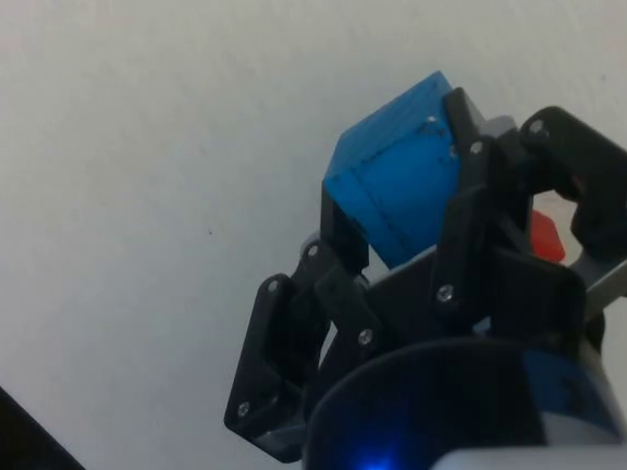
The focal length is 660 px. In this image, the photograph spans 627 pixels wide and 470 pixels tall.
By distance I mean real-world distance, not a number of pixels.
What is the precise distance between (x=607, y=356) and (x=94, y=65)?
0.449 metres

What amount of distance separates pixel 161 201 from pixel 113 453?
302 millimetres

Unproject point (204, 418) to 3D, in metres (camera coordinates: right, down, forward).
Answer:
(-0.104, 0.175, 0.629)

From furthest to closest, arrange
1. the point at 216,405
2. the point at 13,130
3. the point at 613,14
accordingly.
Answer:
1. the point at 216,405
2. the point at 13,130
3. the point at 613,14

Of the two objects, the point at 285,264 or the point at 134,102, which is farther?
the point at 285,264

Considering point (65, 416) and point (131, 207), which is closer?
point (131, 207)

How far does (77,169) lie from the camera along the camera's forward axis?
51.2cm

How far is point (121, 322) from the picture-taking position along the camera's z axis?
22.97 inches

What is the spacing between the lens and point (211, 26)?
44.5 cm

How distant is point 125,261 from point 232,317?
3.90 inches

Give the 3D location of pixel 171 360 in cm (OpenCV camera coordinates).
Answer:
(-12.8, 11.4, 59.8)

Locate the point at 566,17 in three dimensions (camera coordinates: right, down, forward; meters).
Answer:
(0.155, -0.133, 0.411)

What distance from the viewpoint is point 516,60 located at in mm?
427

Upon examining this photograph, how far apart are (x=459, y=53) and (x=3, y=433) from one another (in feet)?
5.814

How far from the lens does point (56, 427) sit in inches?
26.07

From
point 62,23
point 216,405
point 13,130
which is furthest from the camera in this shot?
point 216,405

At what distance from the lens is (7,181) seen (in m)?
0.526

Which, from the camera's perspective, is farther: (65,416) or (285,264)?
(65,416)

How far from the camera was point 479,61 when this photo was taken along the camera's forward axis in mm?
431

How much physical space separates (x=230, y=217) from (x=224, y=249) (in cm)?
3.1

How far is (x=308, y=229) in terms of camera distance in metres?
0.510

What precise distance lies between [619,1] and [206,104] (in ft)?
0.896

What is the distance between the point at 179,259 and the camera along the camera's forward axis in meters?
0.541
